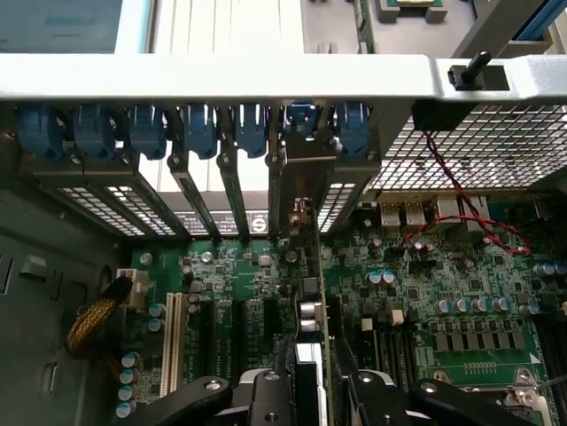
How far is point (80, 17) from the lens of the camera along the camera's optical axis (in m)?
0.287

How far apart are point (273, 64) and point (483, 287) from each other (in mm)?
219

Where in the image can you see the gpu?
(309,322)

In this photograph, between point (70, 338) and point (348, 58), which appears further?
point (70, 338)

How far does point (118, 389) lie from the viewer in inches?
8.32

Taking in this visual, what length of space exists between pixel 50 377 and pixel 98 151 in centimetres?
11.2

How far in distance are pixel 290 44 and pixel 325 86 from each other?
0.244 m

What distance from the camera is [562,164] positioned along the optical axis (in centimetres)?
19.8

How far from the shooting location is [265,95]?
10.8cm

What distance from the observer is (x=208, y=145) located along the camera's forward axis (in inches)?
5.33

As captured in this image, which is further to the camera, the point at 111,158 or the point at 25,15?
the point at 25,15

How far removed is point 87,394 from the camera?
19.3 centimetres

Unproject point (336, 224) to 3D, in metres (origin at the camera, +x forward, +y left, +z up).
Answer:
(0.221, -0.034, -0.004)

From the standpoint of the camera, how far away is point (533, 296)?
0.797 feet

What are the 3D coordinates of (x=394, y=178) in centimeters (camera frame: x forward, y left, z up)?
(20.9, -6.7, 2.3)

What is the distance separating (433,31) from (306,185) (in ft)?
0.886

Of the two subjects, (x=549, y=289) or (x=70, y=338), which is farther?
(x=549, y=289)

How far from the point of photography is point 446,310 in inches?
9.01
